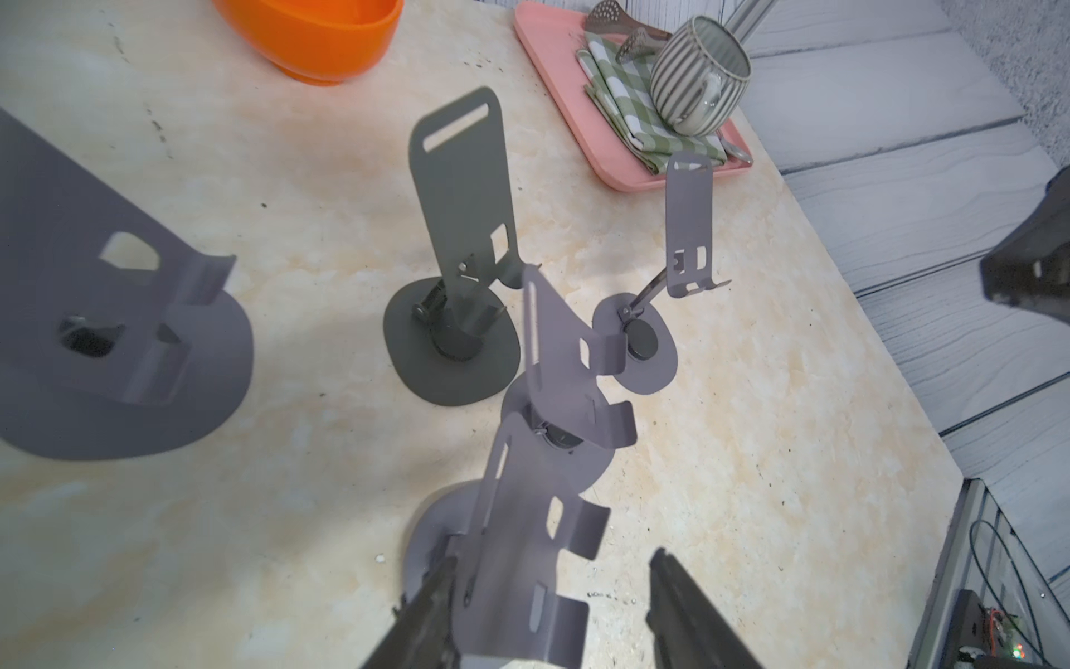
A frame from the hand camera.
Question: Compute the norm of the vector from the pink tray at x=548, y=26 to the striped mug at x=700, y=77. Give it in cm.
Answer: 17.1 centimetres.

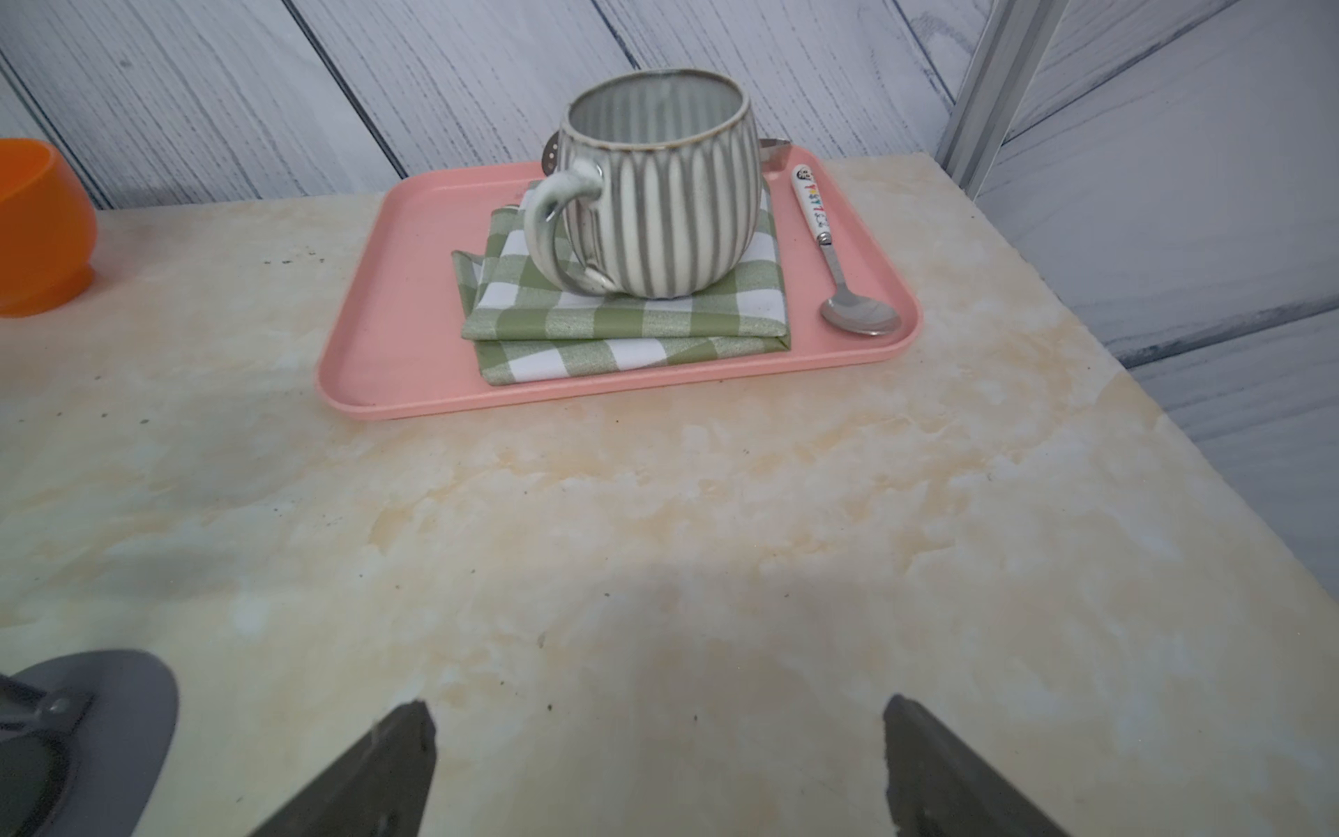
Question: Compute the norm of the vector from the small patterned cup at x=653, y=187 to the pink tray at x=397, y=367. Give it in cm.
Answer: 15.7 centimetres.

